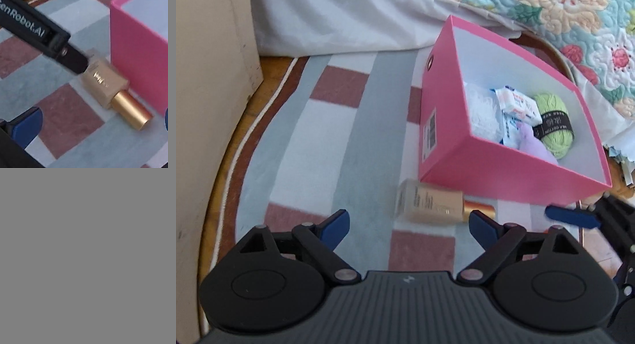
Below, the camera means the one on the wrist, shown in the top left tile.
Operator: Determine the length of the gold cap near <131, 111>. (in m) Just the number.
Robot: 0.05
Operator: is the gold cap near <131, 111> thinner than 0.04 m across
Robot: Yes.
